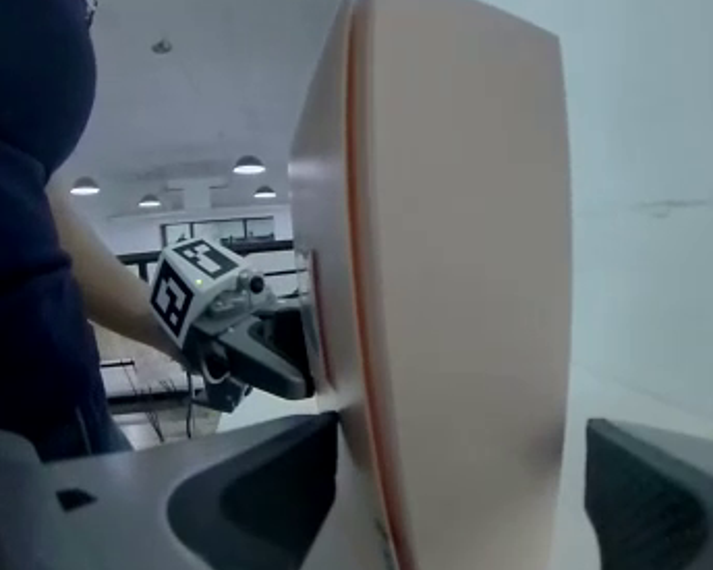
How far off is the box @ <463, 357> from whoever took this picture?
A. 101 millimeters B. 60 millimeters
B. 60 millimeters
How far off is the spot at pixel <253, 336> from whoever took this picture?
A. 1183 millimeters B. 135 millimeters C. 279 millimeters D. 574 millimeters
C. 279 millimeters
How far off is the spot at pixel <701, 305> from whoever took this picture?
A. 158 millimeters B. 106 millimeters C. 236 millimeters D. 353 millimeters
C. 236 millimeters
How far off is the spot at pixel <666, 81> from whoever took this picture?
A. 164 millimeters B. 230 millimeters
B. 230 millimeters
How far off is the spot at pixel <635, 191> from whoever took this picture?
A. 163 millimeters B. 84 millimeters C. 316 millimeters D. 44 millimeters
C. 316 millimeters
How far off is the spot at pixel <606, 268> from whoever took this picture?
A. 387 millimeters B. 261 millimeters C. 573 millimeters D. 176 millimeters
A. 387 millimeters
